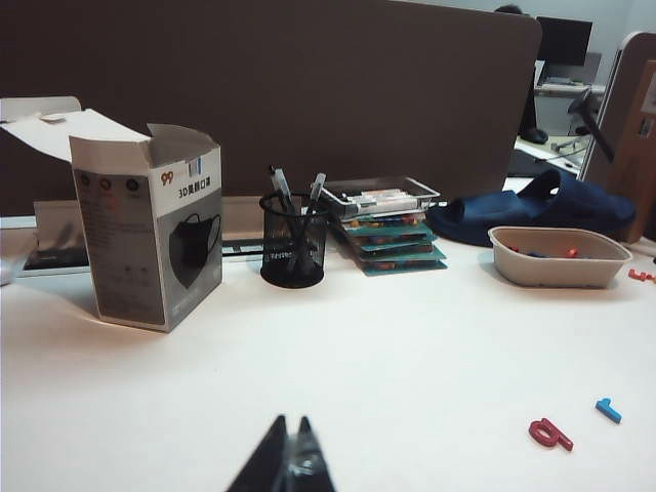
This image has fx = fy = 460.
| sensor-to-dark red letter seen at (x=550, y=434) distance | 38.9 cm |
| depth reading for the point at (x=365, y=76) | 72.4 cm |
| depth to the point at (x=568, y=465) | 36.3 cm |
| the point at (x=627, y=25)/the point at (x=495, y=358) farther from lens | The point at (x=627, y=25) |
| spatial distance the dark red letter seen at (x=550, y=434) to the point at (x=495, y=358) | 10.3 cm |
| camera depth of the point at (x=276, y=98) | 70.0 cm |
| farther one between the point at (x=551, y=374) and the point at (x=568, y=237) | The point at (x=568, y=237) |
